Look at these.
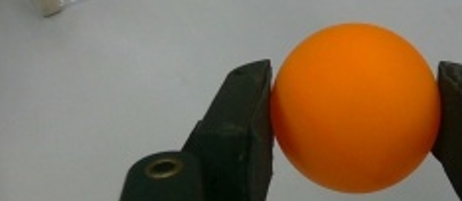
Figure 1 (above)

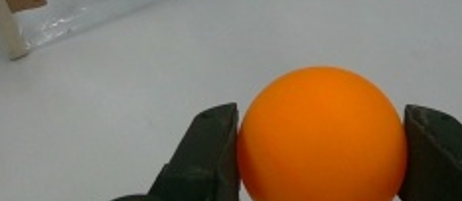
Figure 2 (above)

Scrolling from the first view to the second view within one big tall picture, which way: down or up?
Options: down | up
up
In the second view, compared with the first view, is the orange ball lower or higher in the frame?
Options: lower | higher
lower
